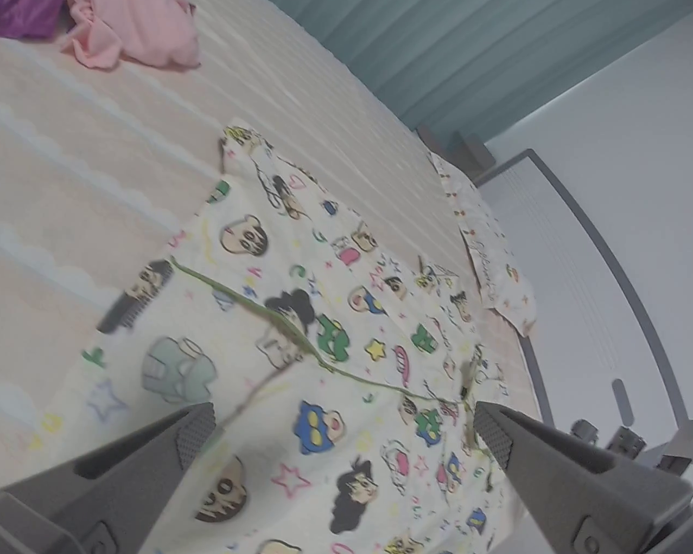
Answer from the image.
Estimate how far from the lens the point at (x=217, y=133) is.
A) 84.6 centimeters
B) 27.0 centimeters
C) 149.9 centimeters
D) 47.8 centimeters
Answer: B)
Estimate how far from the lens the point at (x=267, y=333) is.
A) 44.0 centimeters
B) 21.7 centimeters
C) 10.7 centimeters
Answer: B)
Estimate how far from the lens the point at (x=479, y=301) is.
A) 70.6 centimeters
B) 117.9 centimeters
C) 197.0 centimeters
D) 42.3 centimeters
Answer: A)
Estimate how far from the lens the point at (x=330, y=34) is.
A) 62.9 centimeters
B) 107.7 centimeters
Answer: B)
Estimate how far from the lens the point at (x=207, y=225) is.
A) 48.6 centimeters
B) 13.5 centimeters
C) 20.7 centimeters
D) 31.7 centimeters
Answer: C)
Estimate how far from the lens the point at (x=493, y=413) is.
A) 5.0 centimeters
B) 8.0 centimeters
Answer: B)
